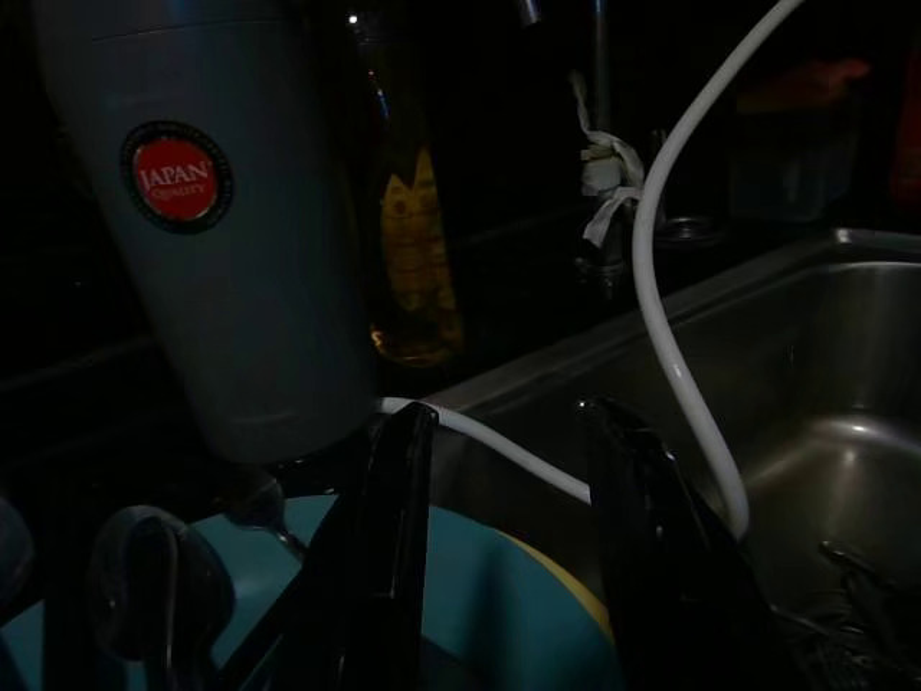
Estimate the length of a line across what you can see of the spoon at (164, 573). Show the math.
Physical size ≈ 5.4 cm
Edges: (140, 661), (180, 520)
Apparent size = sqrt((180 - 140)^2 + (661 - 520)^2) = 147 px
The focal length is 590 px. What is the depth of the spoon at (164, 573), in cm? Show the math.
Depth = focal length * physical size / apparent size = 590 * 5.4 / 147 = 21.7 cm
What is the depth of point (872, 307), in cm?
55.9
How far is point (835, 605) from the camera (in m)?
0.477
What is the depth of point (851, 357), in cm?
58.0
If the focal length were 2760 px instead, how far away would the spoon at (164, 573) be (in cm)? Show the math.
Depth = focal length * physical size / apparent size = 2760 * 5.4 / 147 = 101.4 cm
